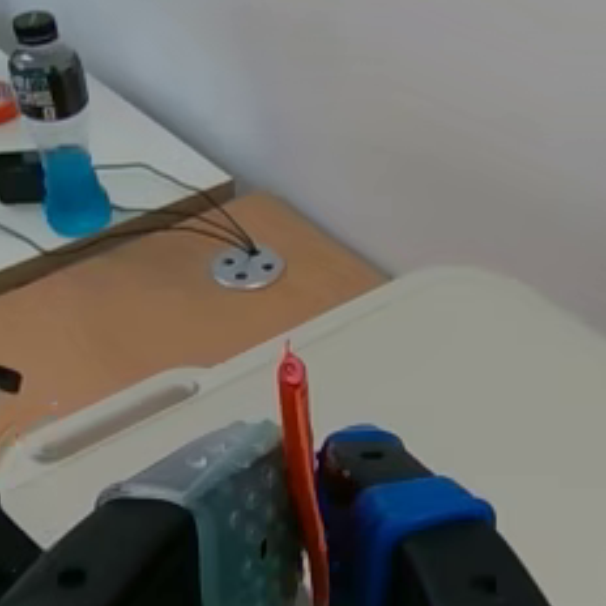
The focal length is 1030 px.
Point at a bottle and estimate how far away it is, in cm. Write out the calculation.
Pixel: (45, 69)
Edge pixels: (31, 14), (88, 234)
Size in the image = √((88 - 31)² + (234 - 14)²) = 227 px
True size ≈ 22.8 cm
Depth = focal length · true size / size in the image = 1030 · 22.8 / 227 = 103.5 cm
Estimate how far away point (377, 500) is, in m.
0.106
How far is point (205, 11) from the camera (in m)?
1.084
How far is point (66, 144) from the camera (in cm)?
105.2
